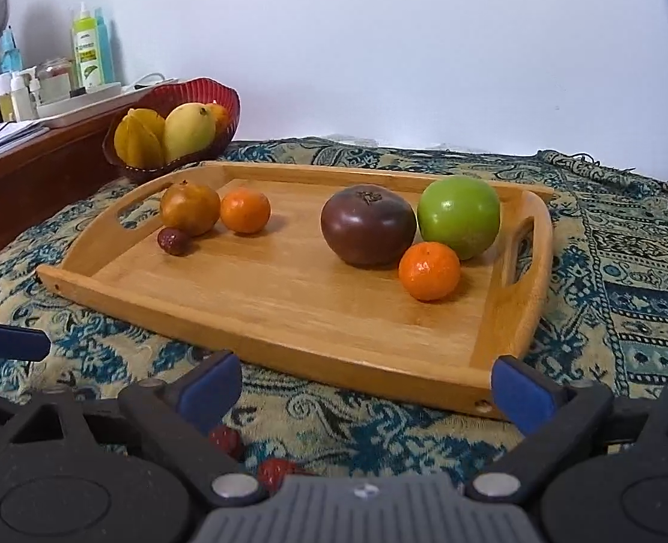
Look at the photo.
farther of the point at (297,435) and the point at (616,277)	the point at (616,277)
lens-to-point at (226,242) distance	36.3 cm
nearer the camera, the point at (161,45) or the point at (626,243)	the point at (626,243)
the point at (435,408) camera distance	20.7 cm
estimated depth of the point at (131,463)	6.1 cm
line length the point at (626,243) to the point at (297,435)	30.9 cm
